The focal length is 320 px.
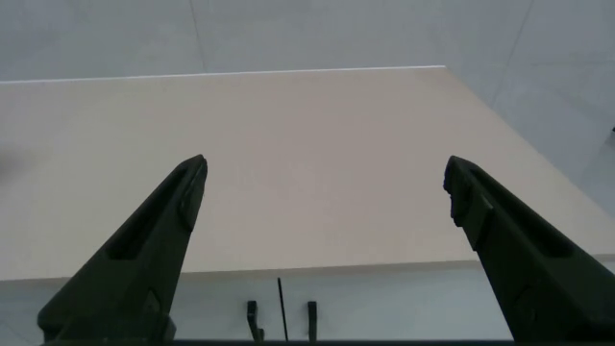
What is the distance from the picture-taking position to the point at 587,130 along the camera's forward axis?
98.3 cm

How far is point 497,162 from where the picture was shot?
0.47 metres

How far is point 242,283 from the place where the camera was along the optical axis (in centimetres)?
37.8

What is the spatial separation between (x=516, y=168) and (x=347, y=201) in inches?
10.45

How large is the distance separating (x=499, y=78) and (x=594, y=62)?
249mm

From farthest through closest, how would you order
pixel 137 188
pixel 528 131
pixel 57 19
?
pixel 528 131, pixel 57 19, pixel 137 188

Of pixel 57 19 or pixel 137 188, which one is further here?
pixel 57 19

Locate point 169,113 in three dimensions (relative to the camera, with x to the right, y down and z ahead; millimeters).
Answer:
(-243, -106, 563)

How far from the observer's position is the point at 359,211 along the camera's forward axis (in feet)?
1.31

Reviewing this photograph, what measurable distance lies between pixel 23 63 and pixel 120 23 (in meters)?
0.28

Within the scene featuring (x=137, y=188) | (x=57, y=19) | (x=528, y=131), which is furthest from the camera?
(x=528, y=131)

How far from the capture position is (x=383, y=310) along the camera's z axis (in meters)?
0.42

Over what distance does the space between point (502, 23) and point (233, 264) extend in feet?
2.74

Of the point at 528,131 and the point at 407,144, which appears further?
the point at 528,131

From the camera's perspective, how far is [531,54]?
0.81 metres

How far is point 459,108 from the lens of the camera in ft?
1.92

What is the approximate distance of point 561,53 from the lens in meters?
0.81

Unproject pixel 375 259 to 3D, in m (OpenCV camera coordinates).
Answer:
(0.078, 0.096, 0.350)

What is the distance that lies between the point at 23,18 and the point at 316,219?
0.83 m

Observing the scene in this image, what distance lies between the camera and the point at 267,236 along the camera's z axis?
371 mm

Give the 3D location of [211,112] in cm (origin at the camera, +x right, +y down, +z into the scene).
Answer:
(-16.7, -10.8, 56.4)

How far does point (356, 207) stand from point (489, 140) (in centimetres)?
27.6

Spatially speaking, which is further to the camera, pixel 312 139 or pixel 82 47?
pixel 82 47
